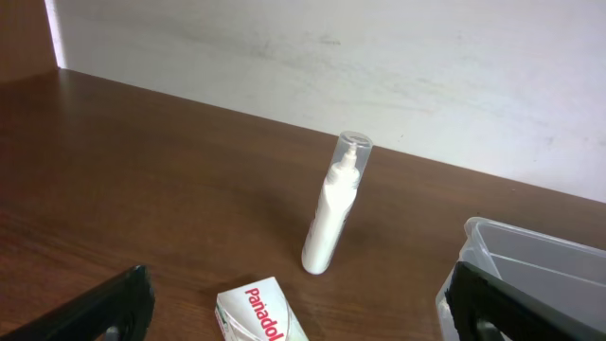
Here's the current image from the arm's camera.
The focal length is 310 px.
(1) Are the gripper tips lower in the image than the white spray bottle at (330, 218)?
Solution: yes
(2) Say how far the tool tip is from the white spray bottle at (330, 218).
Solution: 178 millimetres
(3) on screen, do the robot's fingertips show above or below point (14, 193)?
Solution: below
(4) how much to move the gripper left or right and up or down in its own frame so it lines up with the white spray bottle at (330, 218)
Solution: 24 millimetres right; 85 millimetres down
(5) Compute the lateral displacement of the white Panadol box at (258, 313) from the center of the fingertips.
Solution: 34 millimetres left
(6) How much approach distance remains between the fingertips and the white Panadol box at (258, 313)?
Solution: 89 millimetres
